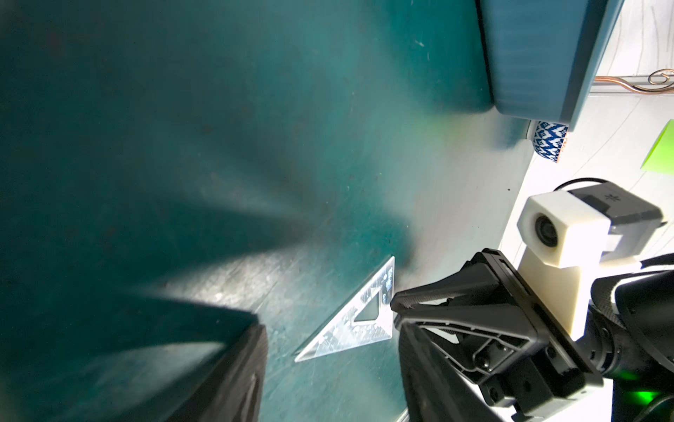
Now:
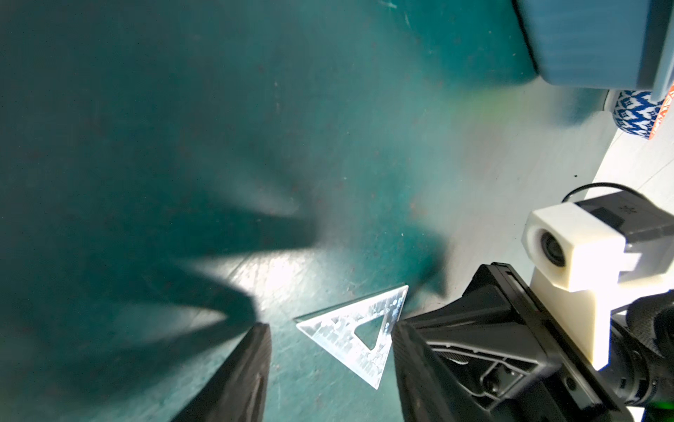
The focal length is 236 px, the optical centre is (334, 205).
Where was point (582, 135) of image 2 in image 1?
[513, 157]
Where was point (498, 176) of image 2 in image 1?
[465, 184]
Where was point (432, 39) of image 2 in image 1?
[440, 71]
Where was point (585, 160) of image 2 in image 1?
[514, 177]
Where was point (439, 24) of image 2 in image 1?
[444, 60]
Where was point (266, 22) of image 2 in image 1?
[354, 44]
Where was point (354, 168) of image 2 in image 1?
[386, 166]
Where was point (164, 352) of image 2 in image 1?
[245, 320]
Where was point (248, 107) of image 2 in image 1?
[334, 107]
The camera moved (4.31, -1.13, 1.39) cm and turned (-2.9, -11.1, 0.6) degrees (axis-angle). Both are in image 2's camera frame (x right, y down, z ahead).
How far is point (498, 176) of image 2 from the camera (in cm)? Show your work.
Match in image 1: (465, 184)
Lens distortion: small
Without the rotation = (465, 184) rotated by (2.9, 11.1, -0.6) degrees = (534, 166)
Shift in x = 534 - 498 = 36 px
Pixels from centre = 534 - 334 = 200 px
Depth = (focal length · move right - pixels from centre · move ahead) / shift = (236 · 4.31 - 200 · 1.39) / 36 = (1017.16 - 278) / 36 = 739.16 / 36 = 20.5 cm
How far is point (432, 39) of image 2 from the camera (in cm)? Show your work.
Match in image 1: (440, 71)
Lens distortion: small, but non-square pixels can throw off triangulation
Depth ≈ 10.9 cm
